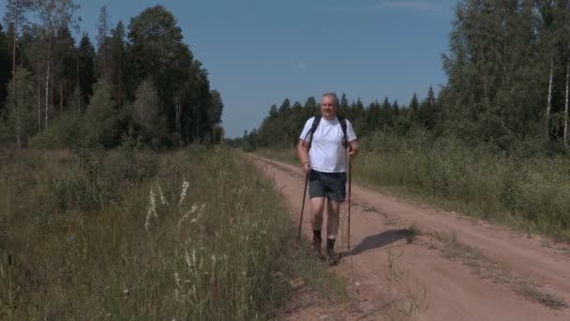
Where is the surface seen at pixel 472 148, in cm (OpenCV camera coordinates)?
(629, -39, 1540)

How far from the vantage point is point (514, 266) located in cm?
531

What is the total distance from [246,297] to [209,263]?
1.33 feet

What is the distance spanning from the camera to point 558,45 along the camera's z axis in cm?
2886

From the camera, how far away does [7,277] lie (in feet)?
14.3

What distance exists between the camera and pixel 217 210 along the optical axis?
21.0 feet

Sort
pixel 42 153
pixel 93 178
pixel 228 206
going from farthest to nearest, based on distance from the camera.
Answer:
1. pixel 42 153
2. pixel 93 178
3. pixel 228 206

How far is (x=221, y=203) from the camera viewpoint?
275 inches

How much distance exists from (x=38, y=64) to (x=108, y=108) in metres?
7.23

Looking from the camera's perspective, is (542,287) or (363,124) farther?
(363,124)

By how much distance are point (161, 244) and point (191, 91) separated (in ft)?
199

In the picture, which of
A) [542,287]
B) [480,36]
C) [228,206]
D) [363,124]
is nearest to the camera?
[542,287]

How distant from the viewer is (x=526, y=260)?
5648 millimetres

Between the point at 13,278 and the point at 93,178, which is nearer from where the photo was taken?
the point at 13,278

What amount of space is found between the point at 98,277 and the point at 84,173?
5.81 metres

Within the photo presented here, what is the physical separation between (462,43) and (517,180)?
21.8m

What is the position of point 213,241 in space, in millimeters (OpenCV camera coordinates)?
(-692, 782, 4418)

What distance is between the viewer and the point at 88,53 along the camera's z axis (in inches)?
2395

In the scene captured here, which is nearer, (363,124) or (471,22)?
(471,22)

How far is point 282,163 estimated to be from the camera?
94.5ft

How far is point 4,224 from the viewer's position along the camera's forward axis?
293 inches

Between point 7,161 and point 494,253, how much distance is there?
15.4 m

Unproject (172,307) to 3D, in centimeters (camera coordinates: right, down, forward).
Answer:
(-80, 104, 324)
